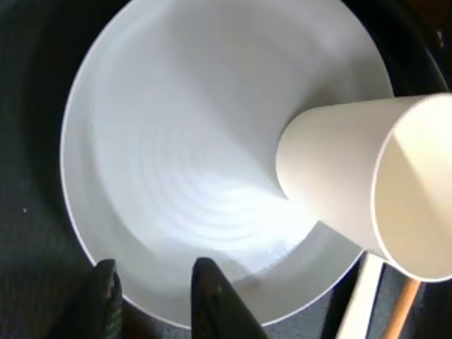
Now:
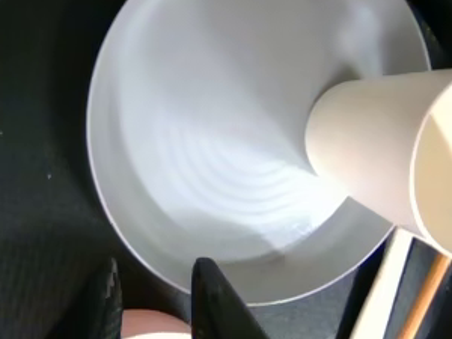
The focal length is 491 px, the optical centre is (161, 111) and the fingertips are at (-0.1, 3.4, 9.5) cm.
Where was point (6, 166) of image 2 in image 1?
out of view
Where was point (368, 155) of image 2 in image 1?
[335, 180]
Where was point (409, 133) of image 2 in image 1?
[369, 159]
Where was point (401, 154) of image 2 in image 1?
[363, 180]
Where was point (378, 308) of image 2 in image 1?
[355, 329]
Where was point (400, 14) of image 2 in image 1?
[362, 43]
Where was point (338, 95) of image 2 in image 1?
[305, 122]
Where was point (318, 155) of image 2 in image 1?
[289, 180]
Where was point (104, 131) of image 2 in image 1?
[78, 163]
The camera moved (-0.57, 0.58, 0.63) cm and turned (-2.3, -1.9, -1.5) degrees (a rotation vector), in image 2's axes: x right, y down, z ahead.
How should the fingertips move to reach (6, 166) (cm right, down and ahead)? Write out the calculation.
Same point in image 1: out of view, so can't triangulate
Depth by eye ≈ 22.5 cm
Right of the camera = (x − centre x) × depth ÷ focal length = (6 − 161) × 22.5 ÷ 491 = -7.1 cm
Down from the camera = (y − centre y) × depth ÷ focal length = (166 − 111) × 22.5 ÷ 491 = 2.5 cm
From the fingertips = (right, down, depth) − fingertips = (-7.1, 2.5, 22.5) − (-0.1, 3.4, 9.5) = (-7.0, -0.9, 13.0) cm
Between the fingers? no
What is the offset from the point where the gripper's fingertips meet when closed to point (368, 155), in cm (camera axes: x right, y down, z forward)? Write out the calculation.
Same point in image 1: (335, 180)
Lens distortion: small, but the shift is too small to rely on once the turn is undone
Depth by eye ≈ 20.2 cm
Right of the camera = (x − centre x) × depth ÷ focal length = (368 − 161) × 20.2 ÷ 491 = 8.5 cm
Down from the camera = (y − centre y) × depth ÷ focal length = (155 − 111) × 20.2 ÷ 491 = 1.8 cm
From the fingertips = (right, down, depth) − fingertips = (8.5, 1.8, 20.2) − (-0.1, 3.4, 9.5) = (8.6, -1.6, 10.7) cm
Between the fingers? no
